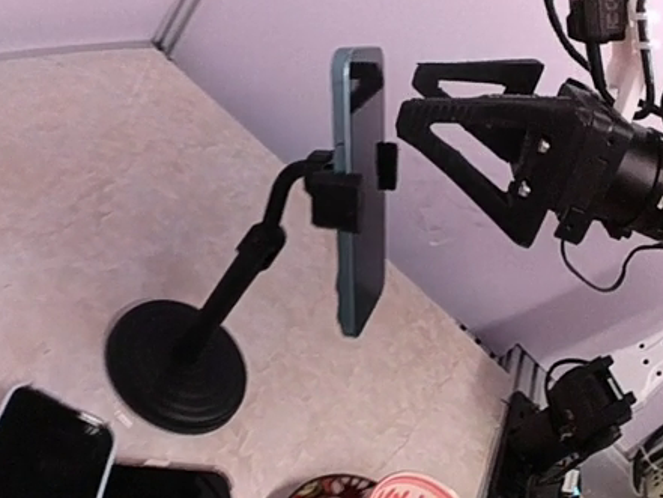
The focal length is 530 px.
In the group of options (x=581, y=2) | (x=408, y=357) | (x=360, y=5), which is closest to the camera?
(x=581, y=2)

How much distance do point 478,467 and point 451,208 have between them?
35.9cm

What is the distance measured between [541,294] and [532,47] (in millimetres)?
338

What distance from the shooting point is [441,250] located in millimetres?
752

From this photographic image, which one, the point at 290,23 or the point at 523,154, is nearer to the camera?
the point at 523,154

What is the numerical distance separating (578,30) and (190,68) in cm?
72.3

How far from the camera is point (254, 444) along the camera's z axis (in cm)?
37.8

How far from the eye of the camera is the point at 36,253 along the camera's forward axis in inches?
14.86

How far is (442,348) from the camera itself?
62.6 centimetres

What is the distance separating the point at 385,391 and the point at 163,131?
388 mm

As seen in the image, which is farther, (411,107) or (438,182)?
(438,182)

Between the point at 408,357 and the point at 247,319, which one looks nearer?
the point at 247,319

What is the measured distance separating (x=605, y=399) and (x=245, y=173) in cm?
48.0

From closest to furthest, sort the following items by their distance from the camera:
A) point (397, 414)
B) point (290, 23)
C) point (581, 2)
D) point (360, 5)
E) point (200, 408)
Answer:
point (581, 2), point (200, 408), point (397, 414), point (360, 5), point (290, 23)

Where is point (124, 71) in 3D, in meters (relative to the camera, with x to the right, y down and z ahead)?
(-0.275, -0.238, 0.645)

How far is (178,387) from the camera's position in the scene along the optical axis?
0.363 meters

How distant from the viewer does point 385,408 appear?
1.610 ft

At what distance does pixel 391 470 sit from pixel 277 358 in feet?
0.463

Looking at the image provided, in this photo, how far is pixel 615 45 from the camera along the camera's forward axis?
0.223 meters

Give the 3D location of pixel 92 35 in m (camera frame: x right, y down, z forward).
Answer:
(-0.337, -0.305, 0.660)

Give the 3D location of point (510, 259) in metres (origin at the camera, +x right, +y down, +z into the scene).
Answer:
(0.249, 0.013, 0.714)

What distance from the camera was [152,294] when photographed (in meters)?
0.424

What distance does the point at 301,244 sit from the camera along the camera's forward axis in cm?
60.8
